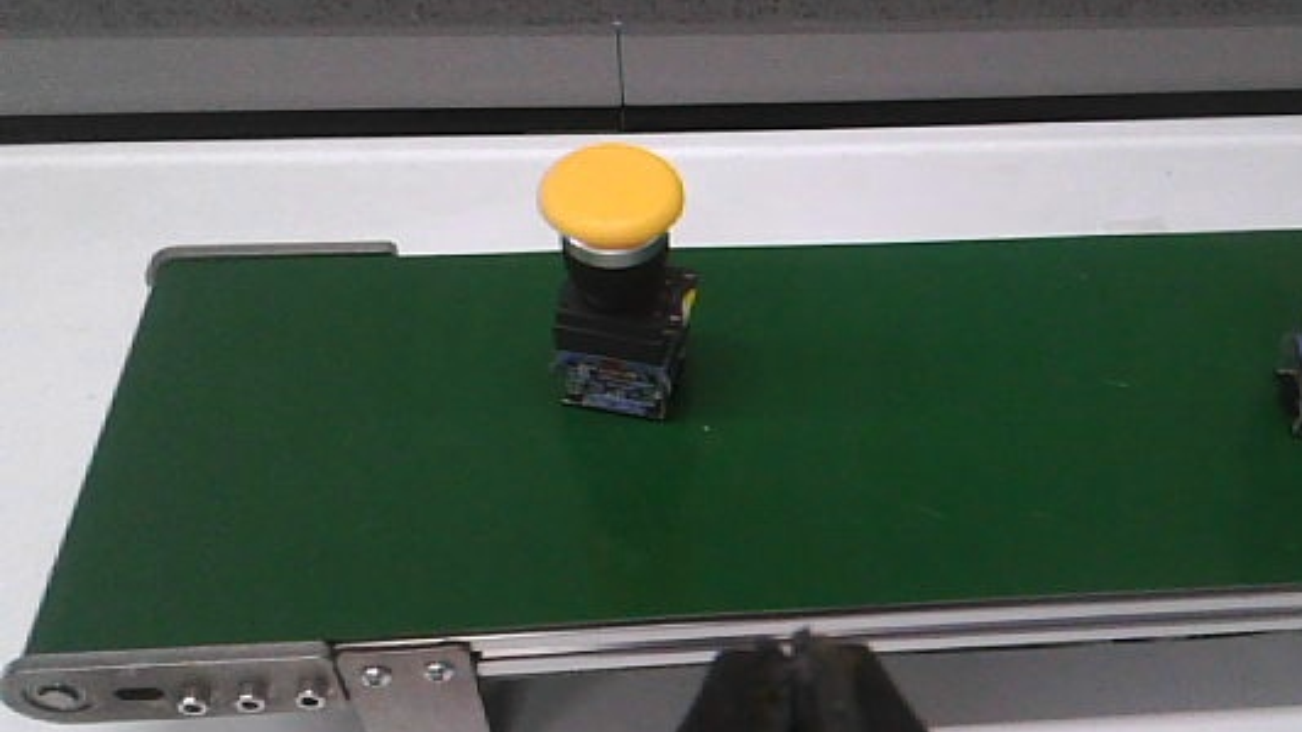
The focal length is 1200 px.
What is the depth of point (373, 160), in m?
0.536
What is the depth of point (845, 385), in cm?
38.2
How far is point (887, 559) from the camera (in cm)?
33.8
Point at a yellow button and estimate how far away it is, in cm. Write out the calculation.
Position in the image: (613, 197)
Opposite edges: (539, 195), (681, 195)
Span in pixels = 681 - 539 = 142 px
Real span: about 3.8 cm
Depth = focal length * real span / span in pixels = 1200 * 3.8 / 142 = 32.1 cm
